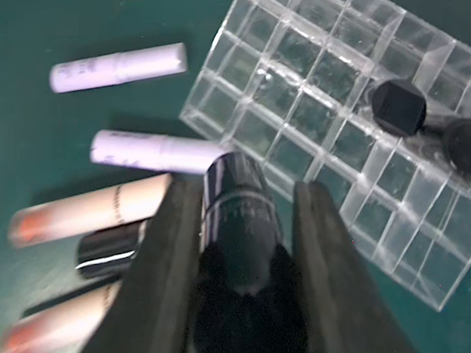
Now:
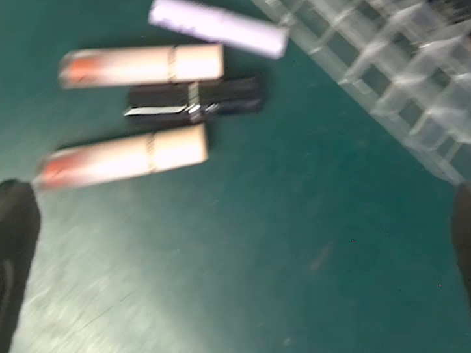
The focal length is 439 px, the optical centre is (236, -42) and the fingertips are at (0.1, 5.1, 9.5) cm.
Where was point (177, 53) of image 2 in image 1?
[121, 194]
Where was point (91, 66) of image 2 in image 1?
[39, 223]
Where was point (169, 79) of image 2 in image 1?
[118, 223]
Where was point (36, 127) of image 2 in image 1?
[0, 290]
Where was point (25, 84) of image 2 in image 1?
out of view
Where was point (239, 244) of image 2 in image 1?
out of view
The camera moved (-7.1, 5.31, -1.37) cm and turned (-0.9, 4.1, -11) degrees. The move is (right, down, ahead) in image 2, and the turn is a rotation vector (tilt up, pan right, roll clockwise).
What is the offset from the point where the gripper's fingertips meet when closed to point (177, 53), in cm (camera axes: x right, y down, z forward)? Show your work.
Match in image 1: (121, 194)
Lens distortion: small
Corrected for the turn = (121, 194) rotated by (0.9, -4.1, 11) degrees = (44, 161)
Disparity in x = 44 − 177 = -133 px
Pixels from centre = 44 − 236 = -192 px
Depth = (focal length × move right − pixels from centre × move ahead) ÷ disparity = (439 × (-7.1) − (-192) × (-1.37)) ÷ (-133) = (-3116.9 − 263.04) ÷ (-133) = -3379.94 ÷ (-133) = 25.4 cm
Right of the camera ≈ -3.4 cm
Down from the camera ≈ 5.1 cm
Offset = (right, down, depth) − fingertips = (-3.4, 5.1, 25.4) − (0.1, 5.1, 9.5) = (-3.5, 0.0, 15.9) cm
Is that point where the fingertips would close? no
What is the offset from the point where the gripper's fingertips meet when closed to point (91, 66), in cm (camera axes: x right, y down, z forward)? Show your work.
Match in image 1: (39, 223)
Lens distortion: small
Corrected for the turn = (39, 223) rotated by (0.9, -4.1, 11) degrees = (-47, 177)
Disparity in x = -47 − 91 = -138 px
Pixels from centre = -47 − 236 = -283 px
Depth = (focal length × move right − pixels from centre × move ahead) ÷ disparity = (439 × (-7.1) − (-283) × (-1.37)) ÷ (-138) = (-3116.9 − 387.71) ÷ (-138) = -3504.61 ÷ (-138) = 25.4 cm
Right of the camera ≈ -8.4 cm
Down from the camera ≈ 5.8 cm
Offset = (right, down, depth) − fingertips = (-8.4, 5.8, 25.4) − (0.1, 5.1, 9.5) = (-8.5, 0.7, 15.9) cm
Is that point where the fingertips would close? no
